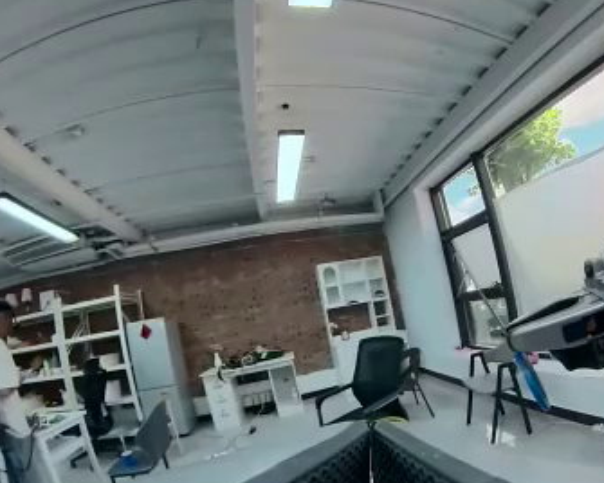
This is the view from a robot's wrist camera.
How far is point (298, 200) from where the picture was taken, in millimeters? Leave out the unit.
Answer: 4388
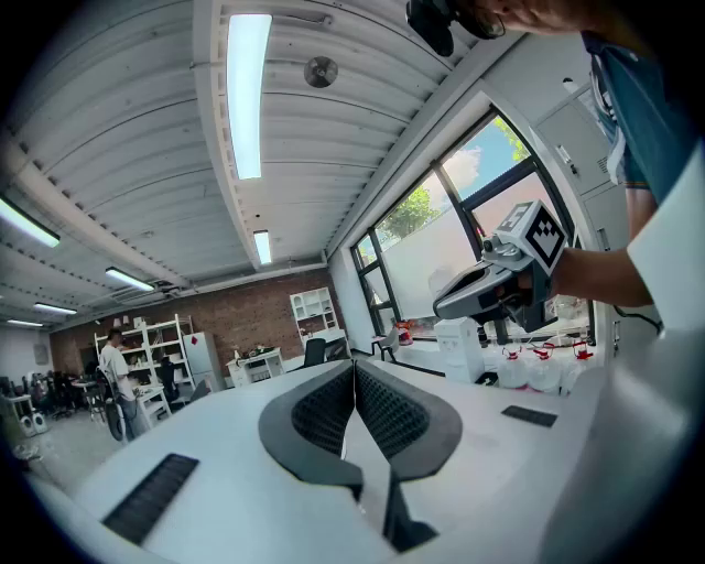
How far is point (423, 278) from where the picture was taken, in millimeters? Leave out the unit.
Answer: 2554
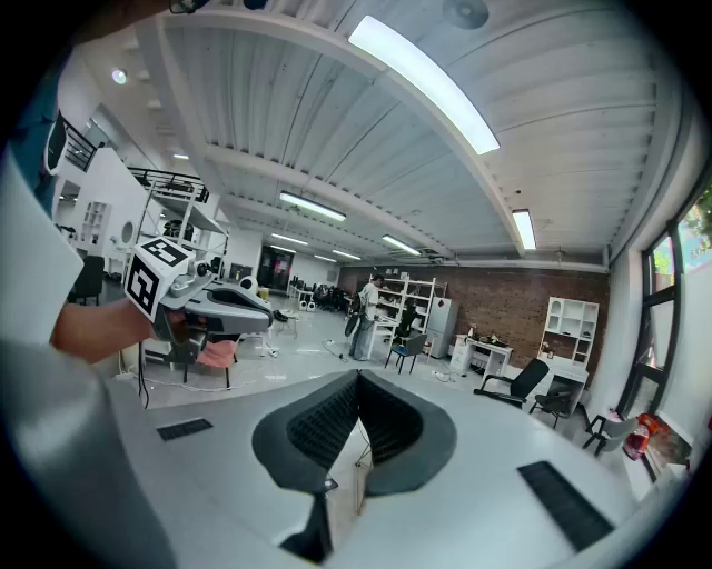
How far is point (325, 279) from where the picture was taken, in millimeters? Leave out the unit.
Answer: 6870
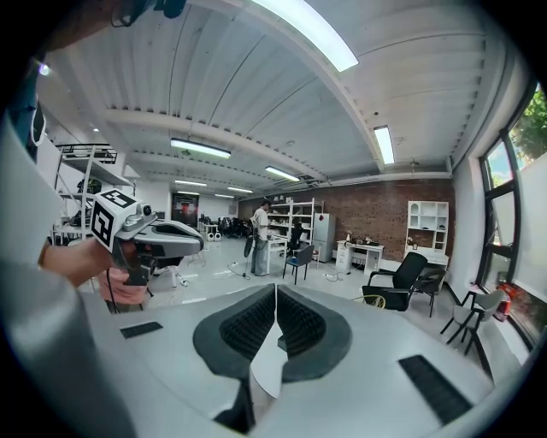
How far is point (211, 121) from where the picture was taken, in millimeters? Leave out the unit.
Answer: 1935
